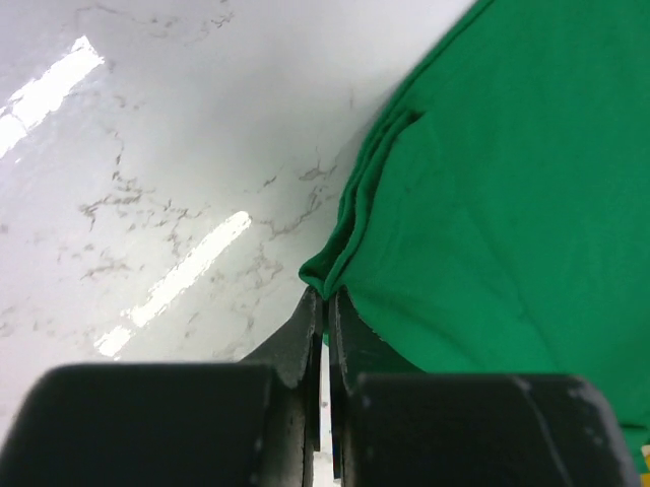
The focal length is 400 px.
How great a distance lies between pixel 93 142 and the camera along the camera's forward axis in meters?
0.156

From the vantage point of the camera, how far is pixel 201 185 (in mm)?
178

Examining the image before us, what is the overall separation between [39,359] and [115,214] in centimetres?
7.9

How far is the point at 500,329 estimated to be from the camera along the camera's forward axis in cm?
28.6

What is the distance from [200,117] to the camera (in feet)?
0.547

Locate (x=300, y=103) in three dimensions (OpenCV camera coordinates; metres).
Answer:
(-0.014, -0.064, 0.181)

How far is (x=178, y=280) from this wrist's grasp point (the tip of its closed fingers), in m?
0.083

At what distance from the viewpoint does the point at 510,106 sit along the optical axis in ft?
0.727

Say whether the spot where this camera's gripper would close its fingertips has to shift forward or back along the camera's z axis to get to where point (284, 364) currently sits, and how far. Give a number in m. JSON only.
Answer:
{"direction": "back", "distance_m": 0.071}

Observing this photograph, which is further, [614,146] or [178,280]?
[614,146]

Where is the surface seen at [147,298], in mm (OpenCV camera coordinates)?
(-87, 26, 189)

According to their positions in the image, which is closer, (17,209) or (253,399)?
(253,399)

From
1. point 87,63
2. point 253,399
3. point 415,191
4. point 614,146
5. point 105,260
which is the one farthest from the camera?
point 614,146

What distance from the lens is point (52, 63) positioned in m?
0.141

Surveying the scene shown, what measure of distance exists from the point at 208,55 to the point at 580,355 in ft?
1.178

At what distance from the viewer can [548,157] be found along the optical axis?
0.246m

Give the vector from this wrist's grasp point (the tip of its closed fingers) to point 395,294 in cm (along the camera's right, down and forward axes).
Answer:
(4.1, 1.2, 9.1)

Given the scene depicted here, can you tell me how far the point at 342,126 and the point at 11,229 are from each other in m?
0.147

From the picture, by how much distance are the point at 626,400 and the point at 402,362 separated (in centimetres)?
42.4

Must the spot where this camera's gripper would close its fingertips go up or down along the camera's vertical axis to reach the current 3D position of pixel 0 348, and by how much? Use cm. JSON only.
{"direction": "down", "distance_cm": 2.7}

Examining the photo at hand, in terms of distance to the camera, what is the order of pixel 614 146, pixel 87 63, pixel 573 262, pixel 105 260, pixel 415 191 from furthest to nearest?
1. pixel 573 262
2. pixel 614 146
3. pixel 415 191
4. pixel 105 260
5. pixel 87 63

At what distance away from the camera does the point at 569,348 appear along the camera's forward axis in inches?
12.86

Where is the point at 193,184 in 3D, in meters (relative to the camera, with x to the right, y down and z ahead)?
(-0.061, -0.027, 0.176)

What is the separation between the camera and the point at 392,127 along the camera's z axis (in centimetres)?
19.9

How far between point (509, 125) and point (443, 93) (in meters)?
0.048

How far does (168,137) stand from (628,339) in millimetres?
403
